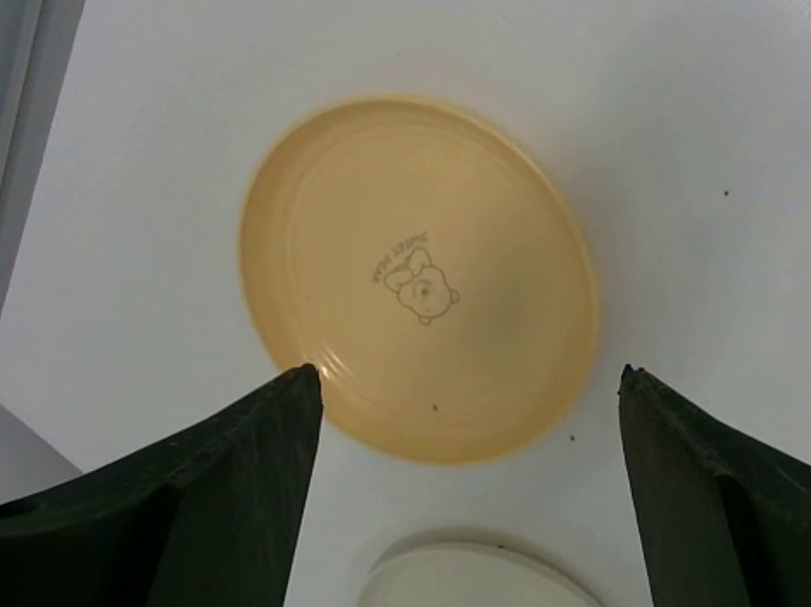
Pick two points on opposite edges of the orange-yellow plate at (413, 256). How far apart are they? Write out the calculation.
True size ≈ 19.7 cm
Opposite edges: (283, 138), (556, 420)
Apparent size = √((556 - 283)² + (420 - 138)²) = 392 px
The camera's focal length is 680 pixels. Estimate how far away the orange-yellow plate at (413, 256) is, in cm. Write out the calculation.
Depth = focal length × true size / apparent size = 680 × 19.7 / 392 = 34.2 cm
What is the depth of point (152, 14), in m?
0.359
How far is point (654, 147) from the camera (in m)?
0.299
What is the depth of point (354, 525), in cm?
45.0
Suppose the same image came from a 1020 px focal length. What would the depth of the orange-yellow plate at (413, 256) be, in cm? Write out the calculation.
Depth = focal length × true size / apparent size = 1020 × 19.7 / 392 = 51.3 cm
